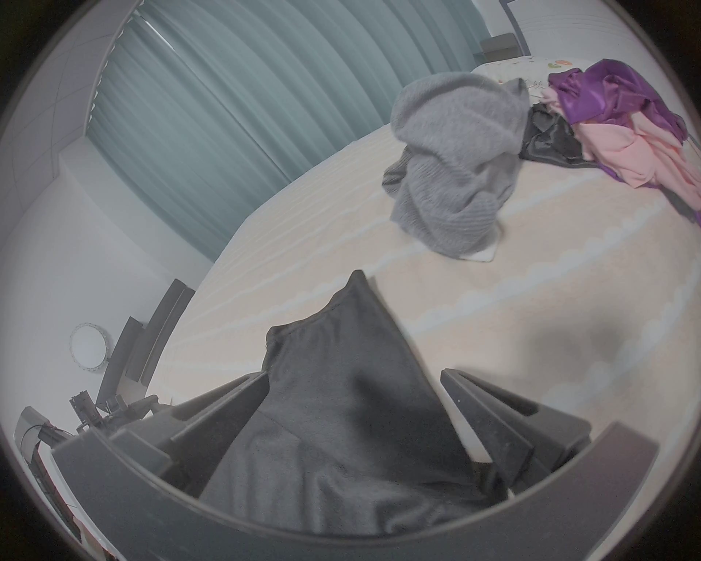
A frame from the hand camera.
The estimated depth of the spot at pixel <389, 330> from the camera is 5 inches.
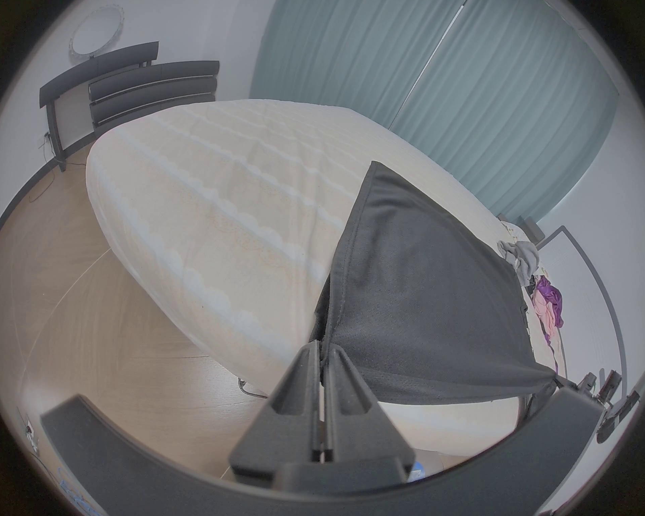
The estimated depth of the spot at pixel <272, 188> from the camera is 8 inches.
